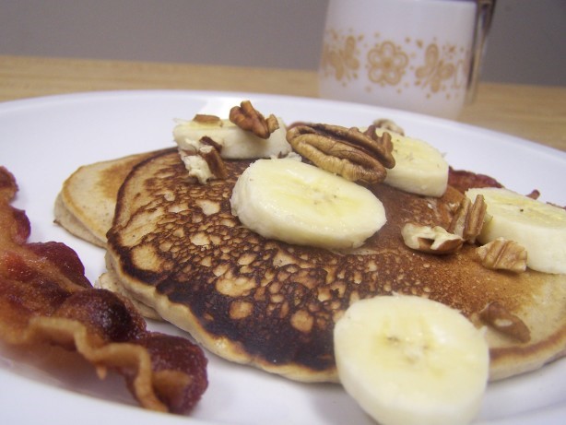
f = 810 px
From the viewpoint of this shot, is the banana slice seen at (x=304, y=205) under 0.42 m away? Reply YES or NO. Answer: YES
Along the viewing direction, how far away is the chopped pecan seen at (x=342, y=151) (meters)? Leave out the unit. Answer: 0.188
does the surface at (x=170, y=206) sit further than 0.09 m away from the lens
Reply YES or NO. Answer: YES
